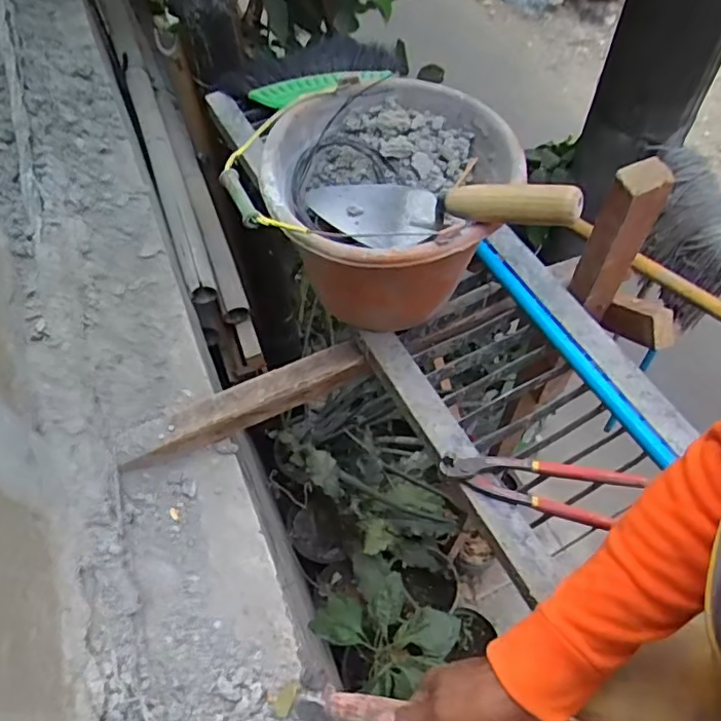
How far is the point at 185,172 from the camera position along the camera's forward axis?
1.29 meters

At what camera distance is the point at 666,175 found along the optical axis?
641 millimetres

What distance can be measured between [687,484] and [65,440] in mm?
611

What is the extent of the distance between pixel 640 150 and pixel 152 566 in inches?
56.72

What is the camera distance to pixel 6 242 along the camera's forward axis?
80.1cm

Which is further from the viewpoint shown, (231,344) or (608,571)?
(231,344)

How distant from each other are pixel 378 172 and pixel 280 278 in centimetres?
121.3

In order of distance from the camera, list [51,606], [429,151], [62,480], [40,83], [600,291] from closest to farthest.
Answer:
[51,606] < [62,480] < [429,151] < [600,291] < [40,83]

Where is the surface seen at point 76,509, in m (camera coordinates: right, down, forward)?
(-0.296, 0.156, 0.614)

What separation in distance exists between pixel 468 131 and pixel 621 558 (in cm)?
49.1

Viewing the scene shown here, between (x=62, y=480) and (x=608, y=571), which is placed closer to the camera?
(x=608, y=571)

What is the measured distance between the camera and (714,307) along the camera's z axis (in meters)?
0.78

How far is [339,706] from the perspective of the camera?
0.51m

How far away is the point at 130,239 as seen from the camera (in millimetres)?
951

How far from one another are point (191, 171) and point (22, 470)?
93.0cm

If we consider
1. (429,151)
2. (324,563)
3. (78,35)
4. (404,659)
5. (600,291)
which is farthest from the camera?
(324,563)

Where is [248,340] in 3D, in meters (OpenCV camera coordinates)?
(-0.231, -0.041, 1.214)

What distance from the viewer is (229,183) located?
0.59 meters

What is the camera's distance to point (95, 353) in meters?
0.78

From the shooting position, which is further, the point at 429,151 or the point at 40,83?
the point at 40,83

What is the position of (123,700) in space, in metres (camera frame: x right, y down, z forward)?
(-0.217, 0.312, 0.542)

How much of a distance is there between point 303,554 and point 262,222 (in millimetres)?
1665

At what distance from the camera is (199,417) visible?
2.403ft
